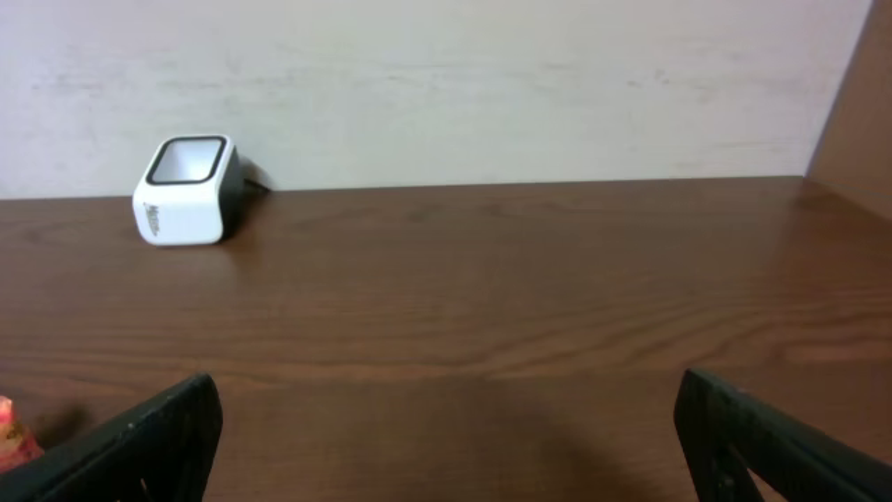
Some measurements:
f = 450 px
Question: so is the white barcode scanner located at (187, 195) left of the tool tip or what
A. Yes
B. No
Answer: A

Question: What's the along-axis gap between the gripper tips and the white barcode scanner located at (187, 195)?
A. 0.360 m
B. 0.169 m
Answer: A

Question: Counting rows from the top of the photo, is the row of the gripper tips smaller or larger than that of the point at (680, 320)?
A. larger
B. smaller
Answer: A

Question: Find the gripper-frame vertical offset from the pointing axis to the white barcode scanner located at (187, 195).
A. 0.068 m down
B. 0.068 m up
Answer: A

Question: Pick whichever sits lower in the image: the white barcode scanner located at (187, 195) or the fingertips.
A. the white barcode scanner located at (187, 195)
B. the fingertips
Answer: B

